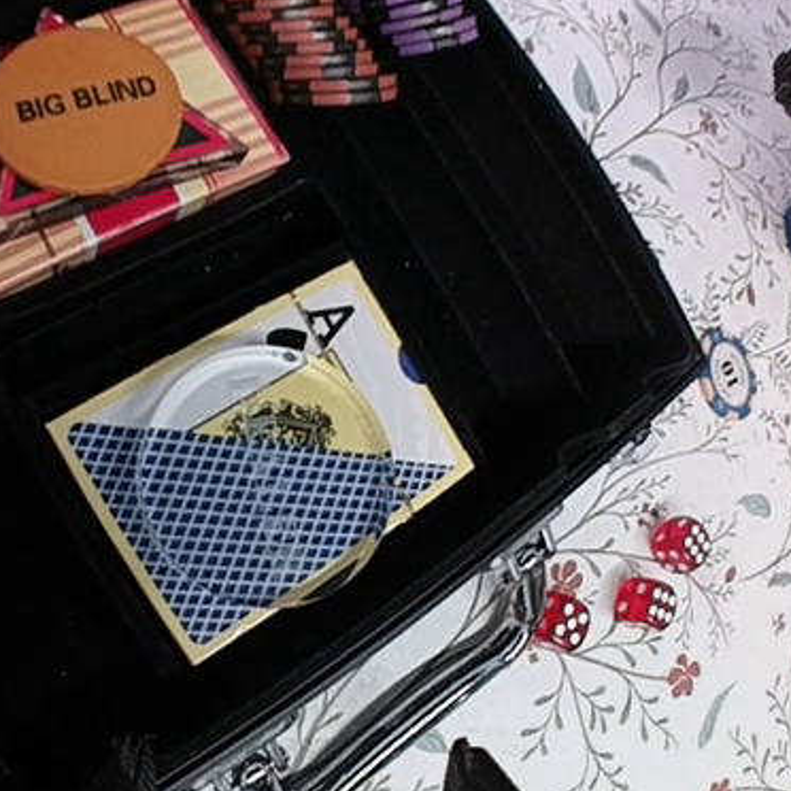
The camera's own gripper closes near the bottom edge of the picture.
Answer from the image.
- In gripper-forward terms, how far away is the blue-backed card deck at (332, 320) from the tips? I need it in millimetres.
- 114 mm
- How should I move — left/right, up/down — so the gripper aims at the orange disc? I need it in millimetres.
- 53 mm left; 86 mm up
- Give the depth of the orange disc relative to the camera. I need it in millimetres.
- 156 mm
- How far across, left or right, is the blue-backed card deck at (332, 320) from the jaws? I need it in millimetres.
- 7 mm right
